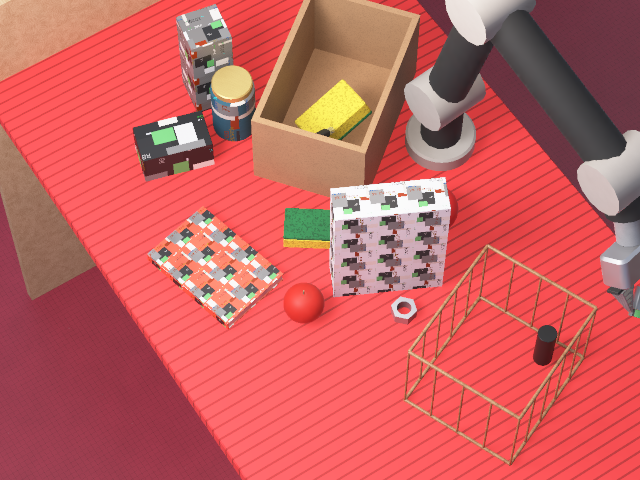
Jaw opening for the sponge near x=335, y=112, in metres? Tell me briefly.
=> 0.10 meters wide.
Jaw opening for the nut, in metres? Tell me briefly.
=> 0.04 meters wide.
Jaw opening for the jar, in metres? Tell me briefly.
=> 0.07 meters wide.
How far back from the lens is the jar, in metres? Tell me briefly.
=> 3.27 meters from the camera.
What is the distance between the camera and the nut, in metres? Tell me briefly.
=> Approximately 3.20 meters.
